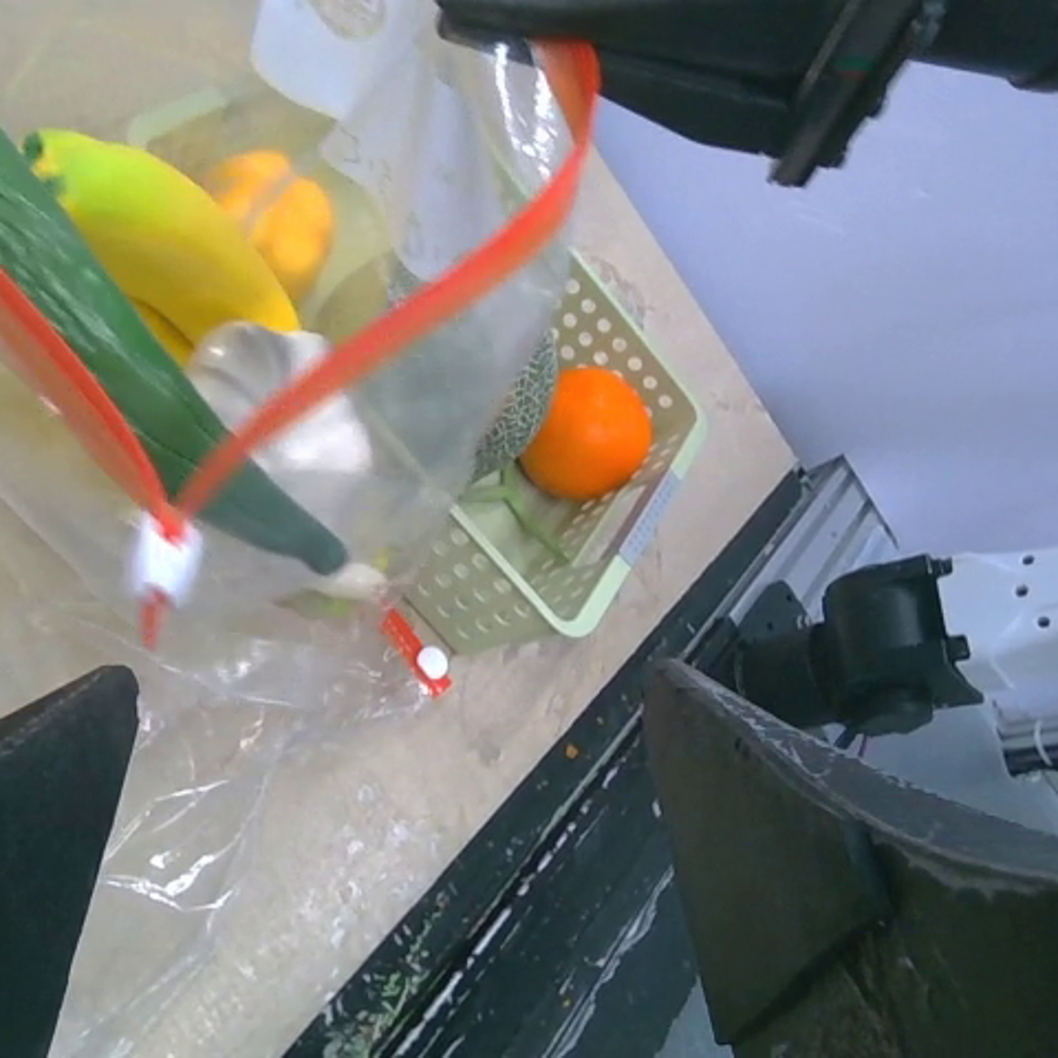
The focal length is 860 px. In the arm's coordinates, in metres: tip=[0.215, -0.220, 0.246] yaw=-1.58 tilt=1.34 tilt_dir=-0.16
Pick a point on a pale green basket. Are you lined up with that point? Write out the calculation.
Pale green basket: at (490, 589)
Where the gripper would land, going straight down: (72, 835)
Offset right in the image ≈ 0.149 m
Offset up in the image ≈ 0.109 m
Image right, in the arm's axes = (cos(yaw), sin(yaw)) = (cos(-1.58), sin(-1.58)) = (-0.009, -1.000)
Image up, in the arm's axes = (-sin(yaw), cos(yaw)) = (1.000, -0.009)
Move = offset right * image right + offset up * image up = 0.149 * (-0.009, -1.000) + 0.109 * (1.000, -0.009) = (0.108, -0.150) m
Goal = tip + move = (0.215, -0.220) + (0.108, -0.150) = (0.323, -0.370) m
Length of the move = sqrt(0.108^2 + (-0.150)^2) = 0.185 m
Lined up (within 0.02 m)? 0.185 >= 0.02, so no
